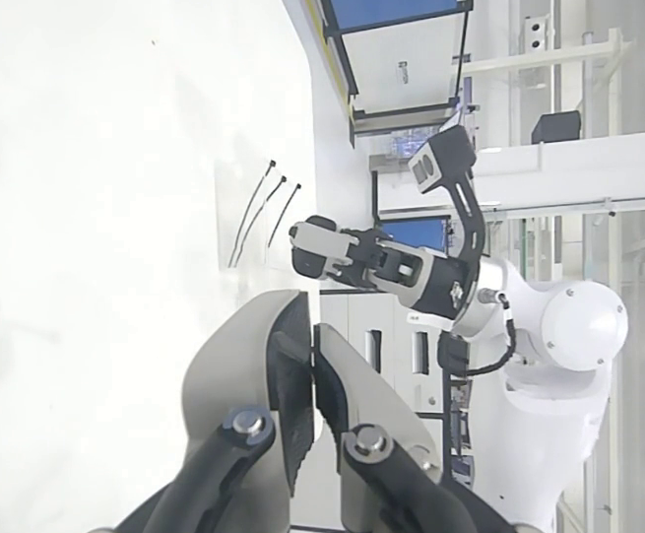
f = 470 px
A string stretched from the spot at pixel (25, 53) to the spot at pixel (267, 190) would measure 34.1 centimeters.
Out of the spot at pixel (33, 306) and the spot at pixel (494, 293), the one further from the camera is the spot at pixel (494, 293).
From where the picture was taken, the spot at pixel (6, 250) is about 18.9 centimeters away.
